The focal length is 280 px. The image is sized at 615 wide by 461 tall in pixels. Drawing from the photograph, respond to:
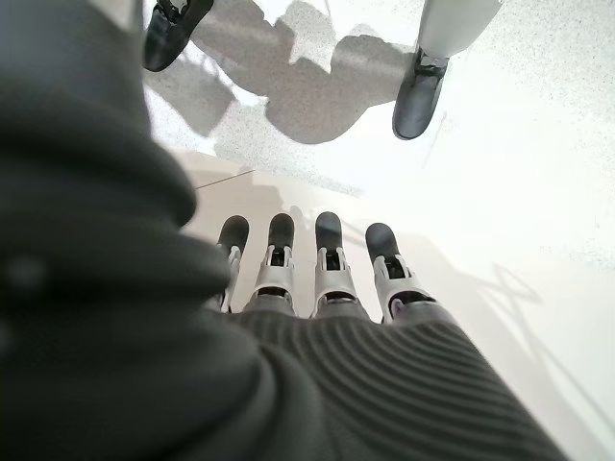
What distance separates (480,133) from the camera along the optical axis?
18.88 inches

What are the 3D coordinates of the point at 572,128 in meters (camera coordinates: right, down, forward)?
(0.480, -0.173, 0.458)

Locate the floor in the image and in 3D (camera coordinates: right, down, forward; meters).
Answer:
(538, 145), at (0.431, -0.146, 0.471)

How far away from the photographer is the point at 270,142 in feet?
1.697

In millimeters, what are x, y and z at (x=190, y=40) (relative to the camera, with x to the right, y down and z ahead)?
(-163, -342, 505)

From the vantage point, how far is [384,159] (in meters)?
0.504

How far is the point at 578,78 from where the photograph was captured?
439 millimetres

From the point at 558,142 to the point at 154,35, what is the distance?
2.313 ft

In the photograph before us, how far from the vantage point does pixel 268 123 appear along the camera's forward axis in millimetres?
512

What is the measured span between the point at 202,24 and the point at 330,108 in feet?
0.879

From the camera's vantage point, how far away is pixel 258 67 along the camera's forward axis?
0.497 meters

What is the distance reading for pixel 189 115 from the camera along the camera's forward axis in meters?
0.525

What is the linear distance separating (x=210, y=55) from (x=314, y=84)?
0.193m

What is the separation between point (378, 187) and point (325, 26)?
281 millimetres

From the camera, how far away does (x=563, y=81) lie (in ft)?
1.455
